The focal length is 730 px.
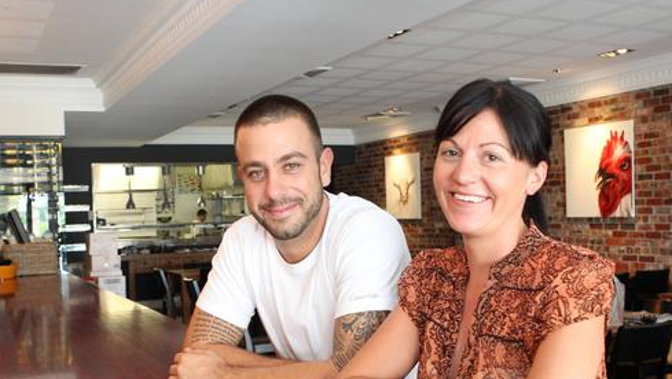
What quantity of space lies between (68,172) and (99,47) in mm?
6226

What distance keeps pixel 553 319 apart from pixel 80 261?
1054cm

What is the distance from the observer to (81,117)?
27.6ft

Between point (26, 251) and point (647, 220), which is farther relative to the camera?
point (647, 220)

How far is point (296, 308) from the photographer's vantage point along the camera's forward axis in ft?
6.67

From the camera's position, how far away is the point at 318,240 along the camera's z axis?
79.4 inches

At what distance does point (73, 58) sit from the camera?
6.67 meters

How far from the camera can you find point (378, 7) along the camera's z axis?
425cm

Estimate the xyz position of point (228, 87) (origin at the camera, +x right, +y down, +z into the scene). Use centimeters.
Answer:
(-99, -94, 674)

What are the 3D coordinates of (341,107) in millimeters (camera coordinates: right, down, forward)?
(76, -1141, 10236)

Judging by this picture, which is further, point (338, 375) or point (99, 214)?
point (99, 214)

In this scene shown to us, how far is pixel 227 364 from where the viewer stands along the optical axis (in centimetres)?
169

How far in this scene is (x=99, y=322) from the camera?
278 centimetres

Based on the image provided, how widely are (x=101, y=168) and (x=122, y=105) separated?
5884mm

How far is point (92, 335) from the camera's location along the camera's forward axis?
96.6 inches

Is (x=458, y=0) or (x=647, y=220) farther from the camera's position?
(x=647, y=220)

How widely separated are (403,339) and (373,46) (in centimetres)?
508

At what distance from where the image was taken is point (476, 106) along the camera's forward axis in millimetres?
1463

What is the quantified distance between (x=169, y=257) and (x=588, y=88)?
6897 millimetres

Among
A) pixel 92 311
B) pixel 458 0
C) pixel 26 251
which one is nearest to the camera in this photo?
pixel 92 311

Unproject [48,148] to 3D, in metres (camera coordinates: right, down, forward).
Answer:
(-3.20, -0.45, 8.10)

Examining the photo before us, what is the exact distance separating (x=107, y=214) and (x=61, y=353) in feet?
37.5

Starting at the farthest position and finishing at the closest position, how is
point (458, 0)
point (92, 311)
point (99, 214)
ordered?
point (99, 214), point (458, 0), point (92, 311)
